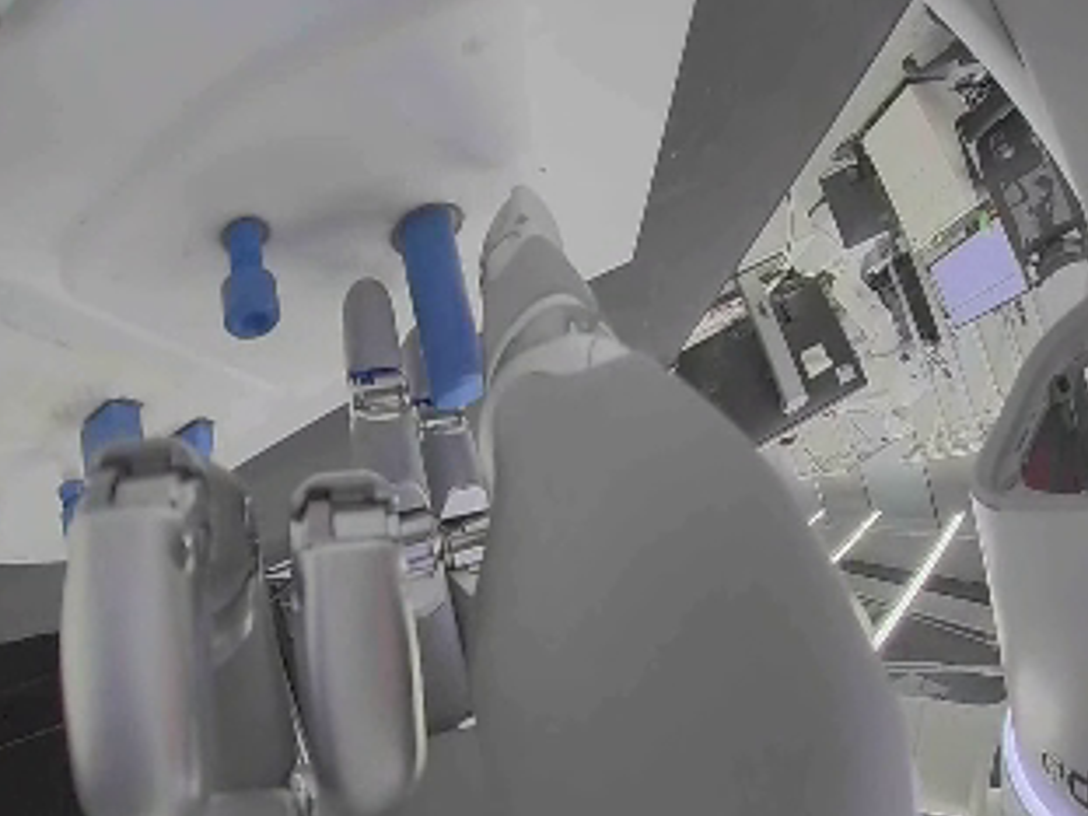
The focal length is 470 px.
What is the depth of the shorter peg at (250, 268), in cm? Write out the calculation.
Physical size ≈ 2.3 cm
Edges: (250, 218), (250, 337)
Size in pixels = 337 - 218 = 119 px
Distance from the camera = focal length · physical size / size in pixels = 470 · 2.3 / 119 = 9.1 cm
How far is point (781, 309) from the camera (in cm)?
129.7
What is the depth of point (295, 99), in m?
0.074
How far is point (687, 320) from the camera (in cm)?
41.9
